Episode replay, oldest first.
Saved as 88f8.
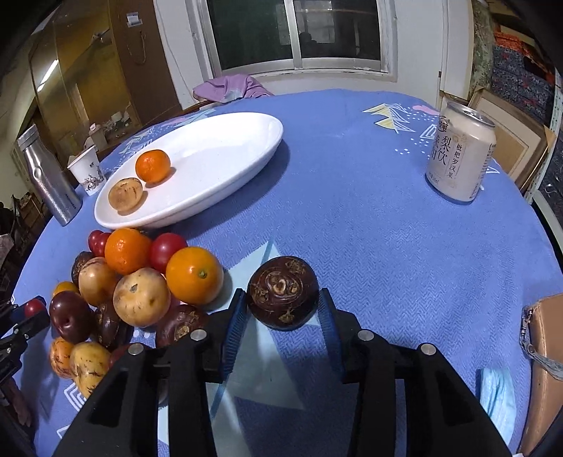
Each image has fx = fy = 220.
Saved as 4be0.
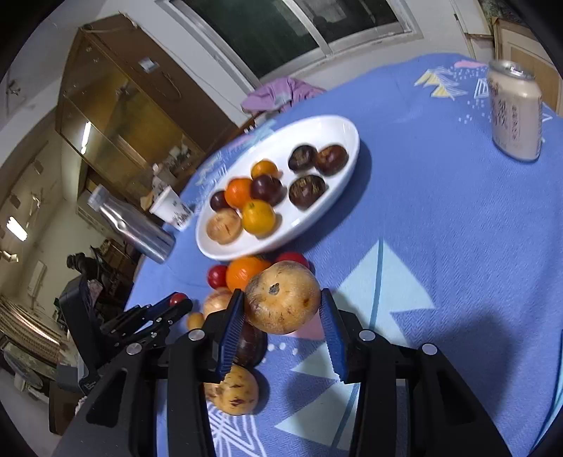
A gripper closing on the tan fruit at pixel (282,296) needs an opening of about 0.05 m.
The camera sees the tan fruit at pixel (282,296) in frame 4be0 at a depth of 0.11 m.
